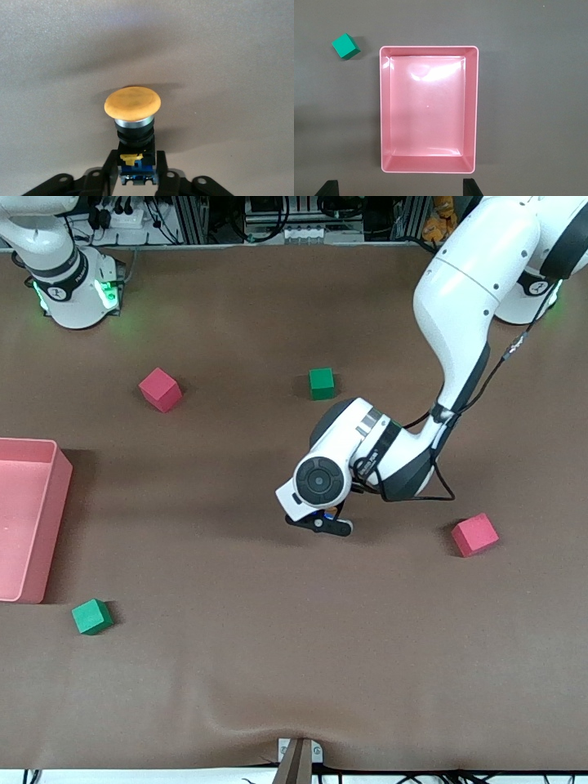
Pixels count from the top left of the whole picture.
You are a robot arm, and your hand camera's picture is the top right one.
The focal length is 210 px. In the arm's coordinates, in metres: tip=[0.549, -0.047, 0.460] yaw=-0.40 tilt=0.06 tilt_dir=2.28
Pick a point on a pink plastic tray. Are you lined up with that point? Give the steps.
Pink plastic tray: at (470, 109)
Going straight down, the gripper lands at: (418, 111)
Gap right in the image ≈ 0.140 m
Gap up in the image ≈ 0.013 m
Image right, in the arm's axes = (cos(yaw), sin(yaw)) = (cos(-0.40), sin(-0.40)) = (0.921, -0.389)
Image up, in the arm's axes = (-sin(yaw), cos(yaw)) = (0.389, 0.921)
Move = gap right × image right + gap up × image up = 0.140 × (0.921, -0.389) + 0.013 × (0.389, 0.921) = (0.134, -0.042) m
New position = tip + move = (0.549, -0.047) + (0.134, -0.042) = (0.683, -0.089) m
Distance to move = √(0.134² + (-0.042)²) = 0.140 m
Lined up (within 0.02 m)? 0.140 ≥ 0.02, so no
